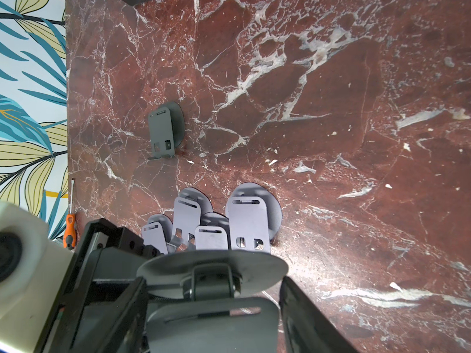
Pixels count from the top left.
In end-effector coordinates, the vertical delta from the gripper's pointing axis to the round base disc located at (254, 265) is 7 mm up.
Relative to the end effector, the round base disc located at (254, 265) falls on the right.
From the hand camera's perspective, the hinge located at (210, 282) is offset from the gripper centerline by 8 mm up.
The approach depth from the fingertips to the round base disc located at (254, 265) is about 6 mm.
